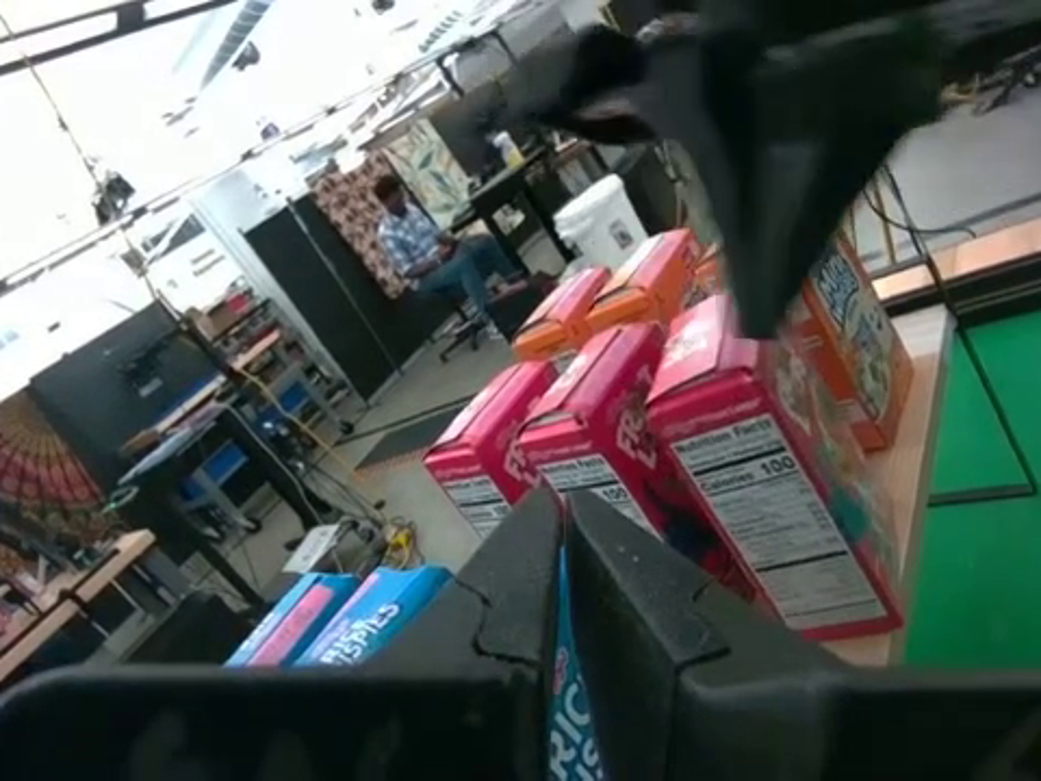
- longest extent of the red cereal box at column 753, row 434 (centimeters): 13.7
- which farther the red cereal box at column 753, row 434 or the orange box at column 853, row 348: orange box
- the blue carton at column 395, row 593 to the orange box at column 853, row 348 dist (centimeters): 24.0
